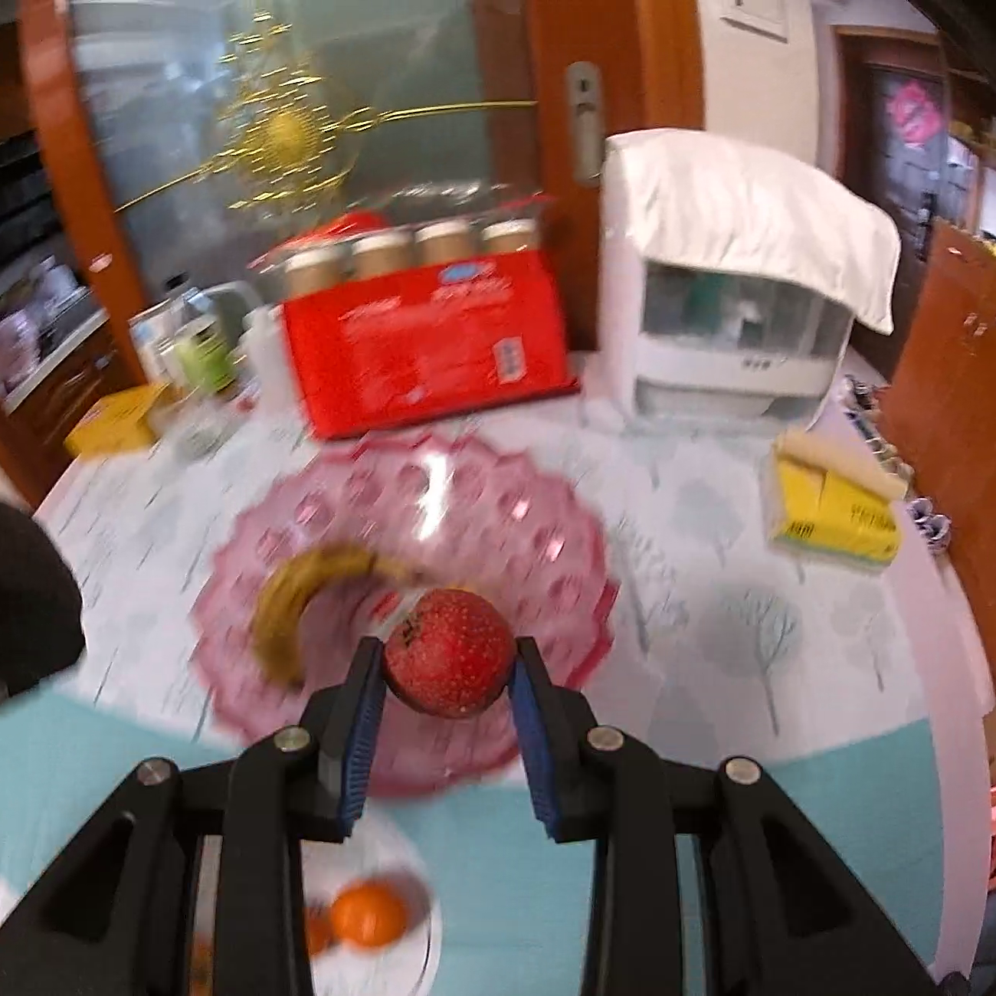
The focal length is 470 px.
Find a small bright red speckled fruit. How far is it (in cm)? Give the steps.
Position in the image: (450, 655)
Endpoints: (412, 706), (492, 606)
Span in the image = sqrt((492 - 412)**2 + (706 - 606)**2) = 128 px
Physical span ~ 3.1 cm
Depth = focal length * physical span / span in the image = 470 * 3.1 / 128 = 11.4 cm
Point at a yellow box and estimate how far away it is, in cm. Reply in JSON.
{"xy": [119, 420], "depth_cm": 53.9}
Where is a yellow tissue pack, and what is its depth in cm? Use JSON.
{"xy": [817, 509], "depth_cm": 29.5}
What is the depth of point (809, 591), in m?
0.302
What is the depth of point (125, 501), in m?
0.487
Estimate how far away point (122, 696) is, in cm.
31.5
